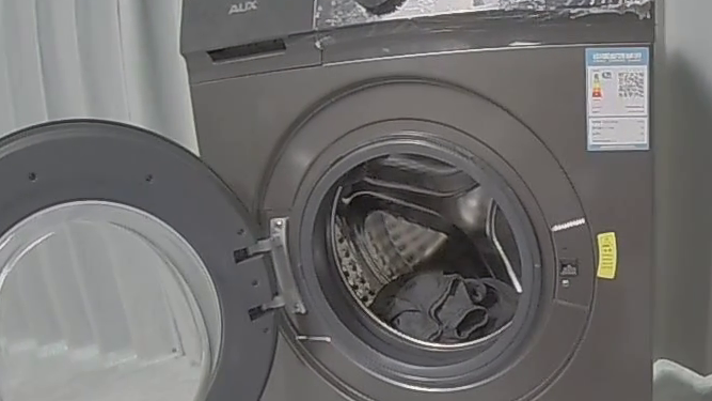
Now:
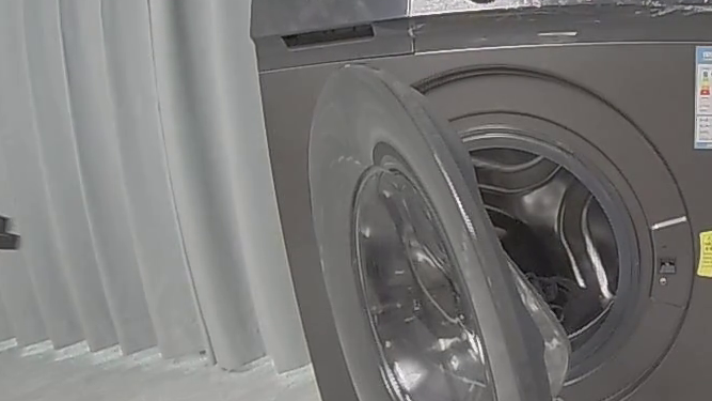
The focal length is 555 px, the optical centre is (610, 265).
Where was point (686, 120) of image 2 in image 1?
[578, 122]
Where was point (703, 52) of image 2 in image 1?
[593, 55]
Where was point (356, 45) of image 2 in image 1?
[271, 58]
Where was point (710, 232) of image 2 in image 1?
[608, 234]
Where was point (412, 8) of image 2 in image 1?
[318, 21]
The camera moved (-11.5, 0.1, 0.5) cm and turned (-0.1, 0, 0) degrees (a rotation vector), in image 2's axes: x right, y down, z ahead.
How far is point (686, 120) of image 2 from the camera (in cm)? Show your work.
In image 1: (578, 122)
Lens distortion: small
Corrected for the turn = (578, 122) rotated by (0.1, 0, 0) degrees = (578, 121)
Shift in x = 578 - 686 = -108 px
Pixels from centre = 578 - 610 = -32 px
Depth = (focal length × move right - pixels from centre × move ahead) / shift = (555 × (-11.5) - (-32) × 0.5) / (-108) = (-6382.5 - (-16)) / (-108) = -6366.5 / (-108) = 58.9 cm
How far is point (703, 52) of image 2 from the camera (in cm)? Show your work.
In image 1: (593, 55)
Lens distortion: too large to triangulate
Depth ≈ 55.5 cm
